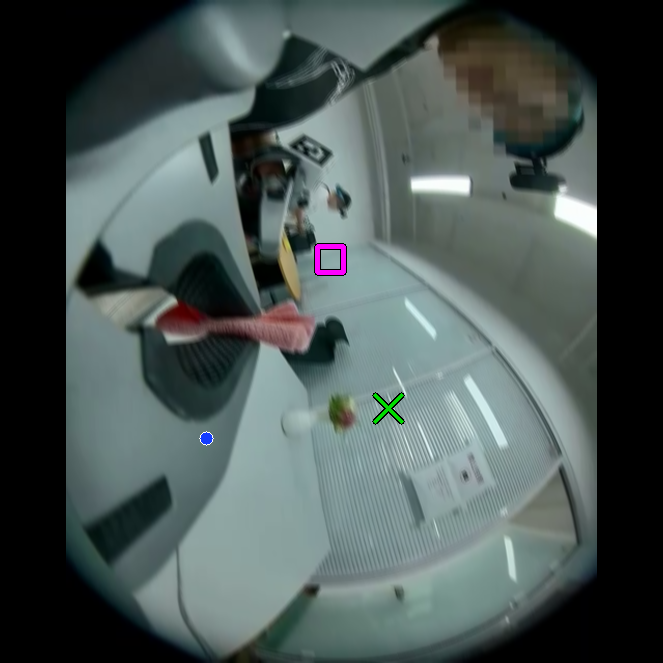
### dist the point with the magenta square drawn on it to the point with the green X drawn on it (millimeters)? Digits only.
3004

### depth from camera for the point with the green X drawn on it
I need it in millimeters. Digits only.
973

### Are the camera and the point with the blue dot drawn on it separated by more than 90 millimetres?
no

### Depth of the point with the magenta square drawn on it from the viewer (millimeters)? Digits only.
3166

